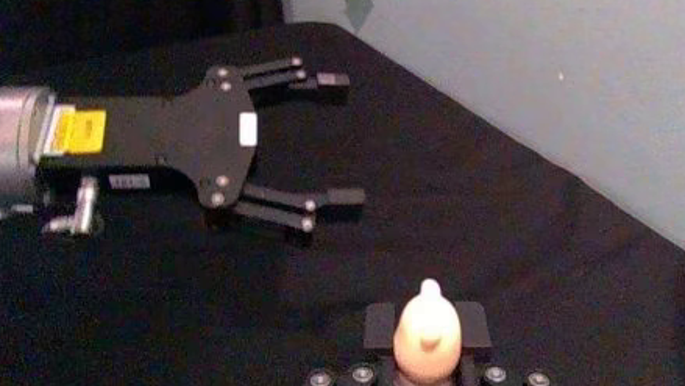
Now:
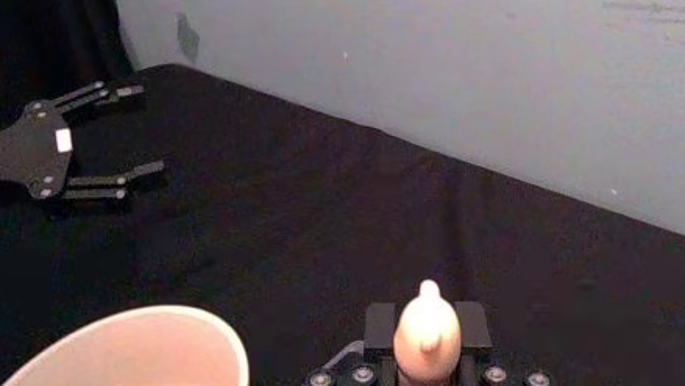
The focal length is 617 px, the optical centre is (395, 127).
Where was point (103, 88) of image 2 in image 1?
[301, 67]
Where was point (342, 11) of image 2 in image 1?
[577, 26]
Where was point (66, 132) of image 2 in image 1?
[252, 117]
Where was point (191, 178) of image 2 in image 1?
[347, 176]
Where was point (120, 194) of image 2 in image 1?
[307, 226]
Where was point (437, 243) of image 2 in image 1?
[666, 370]
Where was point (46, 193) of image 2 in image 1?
[217, 199]
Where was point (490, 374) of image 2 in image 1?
on the gripper
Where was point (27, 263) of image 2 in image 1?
[155, 232]
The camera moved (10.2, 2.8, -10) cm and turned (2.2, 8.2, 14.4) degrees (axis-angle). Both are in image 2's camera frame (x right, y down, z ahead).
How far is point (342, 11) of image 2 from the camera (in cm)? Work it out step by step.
In image 1: (577, 26)
Lens distortion: small
Corrected for the turn = (577, 26) rotated by (-2.2, -8.2, -14.4) degrees = (458, 23)
Disparity in x = 458 - 342 = 116 px
Pixels from centre = 458 - 395 = 63 px
Depth = (focal length · move right - pixels from centre · move ahead) / disparity = (617 · 10.2 - 63 · (-10)) / 116 = (6293.4 - (-630)) / 116 = 6923.4 / 116 = 59.7 cm
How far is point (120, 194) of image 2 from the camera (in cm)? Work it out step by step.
In image 1: (307, 226)
Lens distortion: small
Corrected for the turn = (307, 226) rotated by (-2.2, -8.2, -14.4) degrees = (246, 284)
Disparity in x = 246 - 120 = 126 px
Pixels from centre = 246 - 395 = -149 px
Depth = (focal length · move right - pixels from centre · move ahead) / disparity = (617 · 10.2 - (-149) · (-10)) / 126 = (6293.4 - 1490) / 126 = 4803.4 / 126 = 38.1 cm
